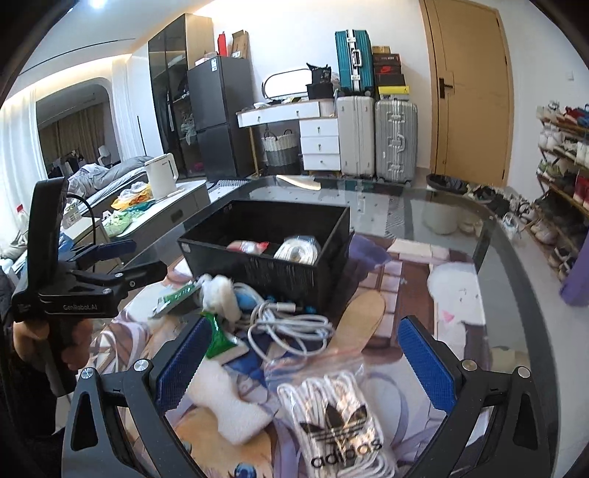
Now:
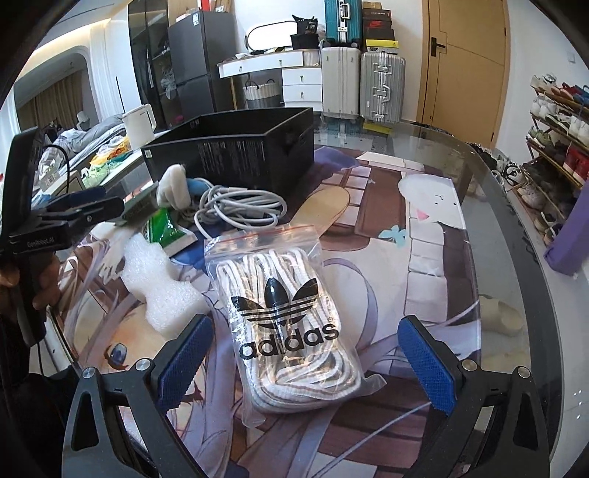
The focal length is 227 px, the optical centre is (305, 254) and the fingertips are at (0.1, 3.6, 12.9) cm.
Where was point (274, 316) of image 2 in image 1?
[334, 436]
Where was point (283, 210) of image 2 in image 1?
[330, 333]
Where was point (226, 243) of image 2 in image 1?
[284, 367]
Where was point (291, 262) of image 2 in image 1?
[344, 389]
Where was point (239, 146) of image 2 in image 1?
[288, 270]
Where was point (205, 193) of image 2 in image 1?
[255, 309]
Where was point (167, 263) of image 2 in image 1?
[230, 381]
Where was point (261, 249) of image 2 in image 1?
[316, 372]
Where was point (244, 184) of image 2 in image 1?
[290, 298]
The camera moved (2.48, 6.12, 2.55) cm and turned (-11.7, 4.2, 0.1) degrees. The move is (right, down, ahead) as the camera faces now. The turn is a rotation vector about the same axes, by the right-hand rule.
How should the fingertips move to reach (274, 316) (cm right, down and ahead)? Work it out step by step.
Same point in image 1: (334, 436)
Lens distortion: too large to triangulate
Estimated depth: about 10.5 cm
Right of the camera = (x - centre x) * depth / focal length = (274 - 305) * 10.5 / 227 = -1.4 cm
Down from the camera = (y - centre y) * depth / focal length = (316 - 254) * 10.5 / 227 = 2.9 cm
Offset = (right, down, depth) - fingertips = (-1.4, 2.9, 10.5) - (0.1, 3.6, 12.9) = (-1.5, -0.7, -2.4) cm
Between the fingers? maybe
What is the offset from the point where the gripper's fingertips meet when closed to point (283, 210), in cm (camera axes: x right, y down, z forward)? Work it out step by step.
Same point in image 1: (330, 333)
Lens distortion: small
Without the rotation = (330, 333) rotated by (11.7, -4.2, -0.1) degrees = (313, 284)
Shift in y = 284 - 210 = 74 px
Pixels from centre = 284 - 254 = 30 px
Depth = (focal length * move down - pixels from centre * move ahead) / shift = (227 * 6.12 - 30 * 2.55) / 74 = (1389.24 - 76.5) / 74 = 1312.74 / 74 = 17.7 cm
Right of the camera = (x - centre x) * depth / focal length = (283 - 305) * 17.7 / 227 = -1.7 cm
Down from the camera = (y - centre y) * depth / focal length = (210 - 254) * 17.7 / 227 = -3.4 cm
Offset = (right, down, depth) - fingertips = (-1.7, -3.4, 17.7) - (0.1, 3.6, 12.9) = (-1.8, -7.0, 4.8) cm
Between the fingers? no
